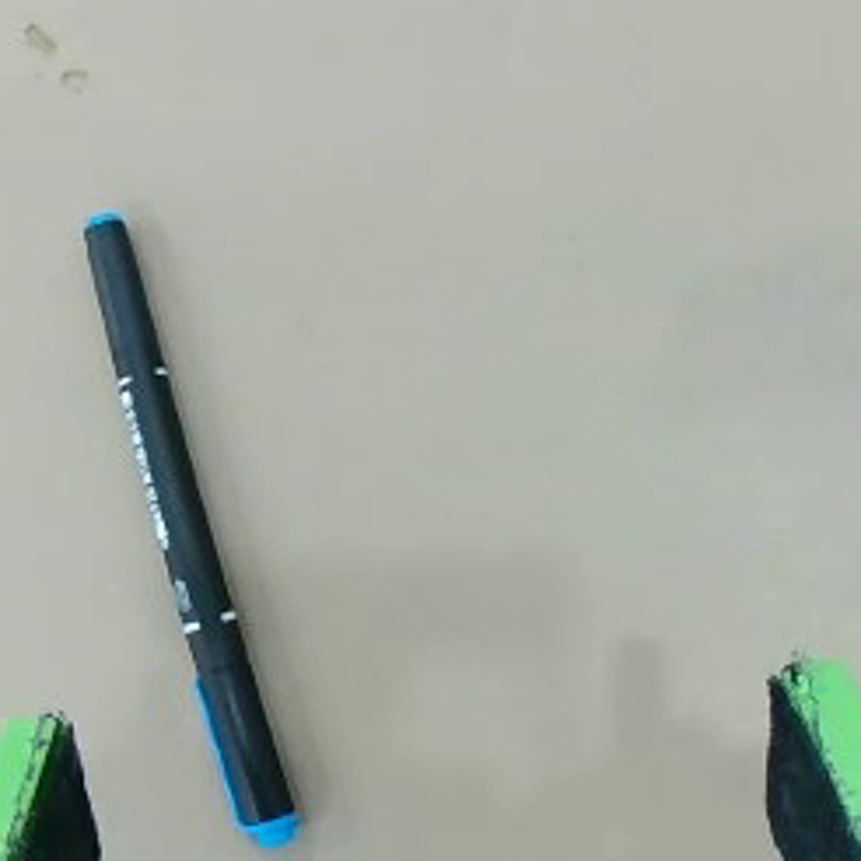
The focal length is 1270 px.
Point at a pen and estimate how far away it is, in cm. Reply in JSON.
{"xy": [187, 526], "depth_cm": 24.4}
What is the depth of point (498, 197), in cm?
24.9
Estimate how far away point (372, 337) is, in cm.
25.1
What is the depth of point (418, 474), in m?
0.246
